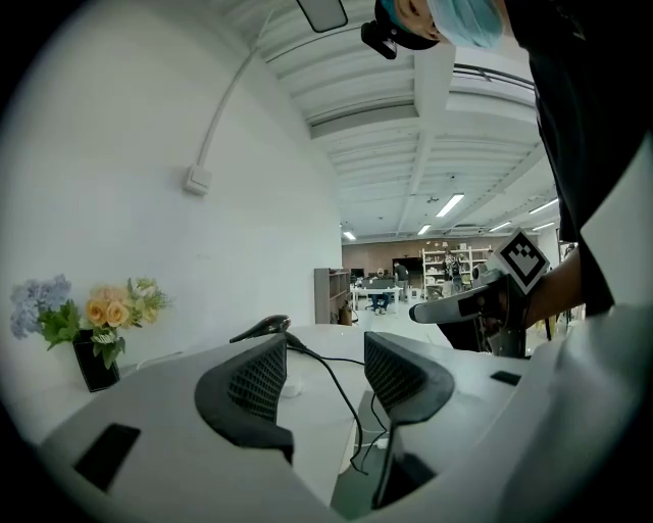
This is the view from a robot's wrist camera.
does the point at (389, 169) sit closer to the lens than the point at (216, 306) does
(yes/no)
No

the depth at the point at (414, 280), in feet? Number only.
13.0

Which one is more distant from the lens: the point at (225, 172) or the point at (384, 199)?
point at (384, 199)

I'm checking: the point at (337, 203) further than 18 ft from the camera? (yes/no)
No

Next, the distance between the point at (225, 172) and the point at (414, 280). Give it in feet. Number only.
15.1

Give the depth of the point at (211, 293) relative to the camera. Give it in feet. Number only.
1.7

